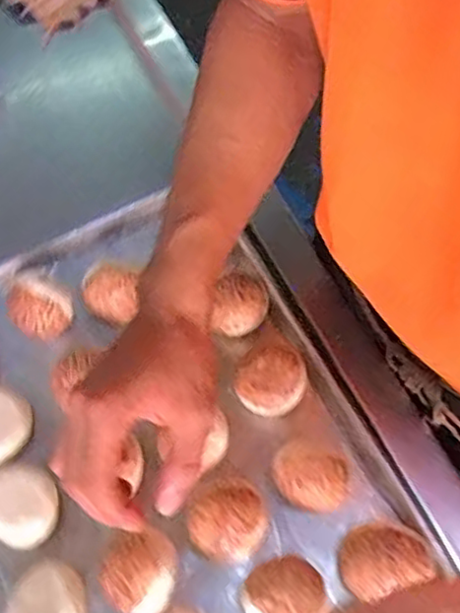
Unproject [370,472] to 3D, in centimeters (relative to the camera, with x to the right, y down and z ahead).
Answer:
(10.3, 12.1, 50.9)

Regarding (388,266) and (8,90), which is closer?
(388,266)

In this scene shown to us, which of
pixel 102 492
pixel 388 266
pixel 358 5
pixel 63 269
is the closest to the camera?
pixel 358 5

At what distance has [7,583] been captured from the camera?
0.505 metres

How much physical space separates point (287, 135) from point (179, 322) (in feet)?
0.520

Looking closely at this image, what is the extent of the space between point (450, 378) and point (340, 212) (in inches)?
4.82

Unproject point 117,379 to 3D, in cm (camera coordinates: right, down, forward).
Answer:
(-6.2, 4.0, 37.0)

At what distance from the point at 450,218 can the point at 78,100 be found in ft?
1.854

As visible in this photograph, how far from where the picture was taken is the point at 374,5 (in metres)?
0.296

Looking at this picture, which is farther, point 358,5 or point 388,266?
point 388,266

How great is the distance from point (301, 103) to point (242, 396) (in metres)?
0.221

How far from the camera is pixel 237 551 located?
48.0cm

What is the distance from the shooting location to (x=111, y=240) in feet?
2.032

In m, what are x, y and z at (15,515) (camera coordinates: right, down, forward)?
(-0.157, 0.153, 0.491)

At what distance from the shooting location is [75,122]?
78.9 cm

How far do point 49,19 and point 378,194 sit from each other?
55.8cm

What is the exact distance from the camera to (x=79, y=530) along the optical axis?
50.2 centimetres

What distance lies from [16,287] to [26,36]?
1.166 ft

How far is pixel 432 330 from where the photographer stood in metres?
0.405

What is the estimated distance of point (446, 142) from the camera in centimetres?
31.5

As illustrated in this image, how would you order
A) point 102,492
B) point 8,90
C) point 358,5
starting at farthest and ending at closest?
point 8,90
point 102,492
point 358,5

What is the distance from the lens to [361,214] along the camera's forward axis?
40.2 centimetres

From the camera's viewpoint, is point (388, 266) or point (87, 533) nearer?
point (388, 266)
